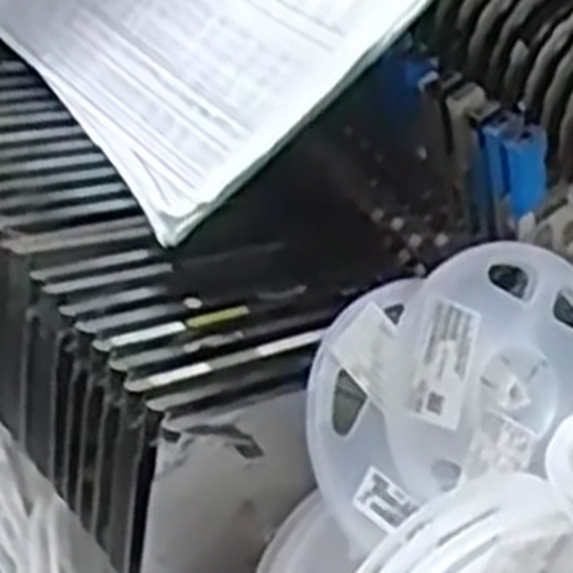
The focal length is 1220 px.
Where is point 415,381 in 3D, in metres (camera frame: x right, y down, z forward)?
(0.070, 0.052, 0.661)

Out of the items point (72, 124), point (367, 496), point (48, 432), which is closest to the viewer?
point (367, 496)

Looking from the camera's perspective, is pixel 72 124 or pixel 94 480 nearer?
pixel 94 480

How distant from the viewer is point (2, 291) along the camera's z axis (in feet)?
2.336

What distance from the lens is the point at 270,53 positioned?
74.3 centimetres

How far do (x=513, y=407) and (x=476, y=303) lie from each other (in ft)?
0.212

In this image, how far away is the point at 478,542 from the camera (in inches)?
23.80

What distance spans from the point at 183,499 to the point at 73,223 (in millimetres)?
187

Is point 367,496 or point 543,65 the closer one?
point 367,496

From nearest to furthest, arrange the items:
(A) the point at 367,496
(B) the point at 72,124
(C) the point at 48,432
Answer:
(A) the point at 367,496
(C) the point at 48,432
(B) the point at 72,124

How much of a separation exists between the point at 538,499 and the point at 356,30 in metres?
0.278

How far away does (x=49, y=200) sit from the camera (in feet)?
2.457

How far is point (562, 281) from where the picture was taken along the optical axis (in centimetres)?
72.4

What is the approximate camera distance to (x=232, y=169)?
0.698 metres

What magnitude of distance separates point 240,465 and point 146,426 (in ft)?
0.197

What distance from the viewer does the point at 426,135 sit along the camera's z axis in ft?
2.514

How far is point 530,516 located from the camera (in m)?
0.615

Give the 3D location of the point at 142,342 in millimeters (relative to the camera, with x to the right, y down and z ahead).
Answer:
(-75, 30, 654)

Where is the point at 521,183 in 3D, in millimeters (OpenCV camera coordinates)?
(135, -59, 699)

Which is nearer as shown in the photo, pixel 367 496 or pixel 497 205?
pixel 367 496

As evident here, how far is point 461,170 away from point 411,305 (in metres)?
0.111

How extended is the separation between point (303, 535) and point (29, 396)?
184 mm

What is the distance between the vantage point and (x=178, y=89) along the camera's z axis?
77.9cm
